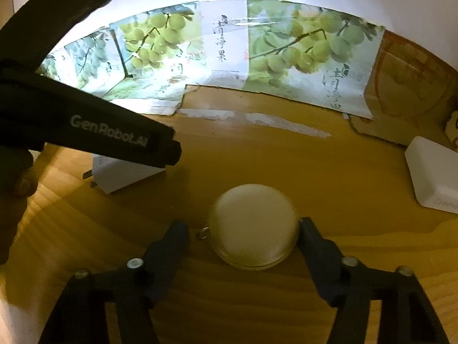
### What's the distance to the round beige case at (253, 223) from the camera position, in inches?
Approx. 4.2 inches

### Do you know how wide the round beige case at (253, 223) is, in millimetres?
Approx. 50 millimetres

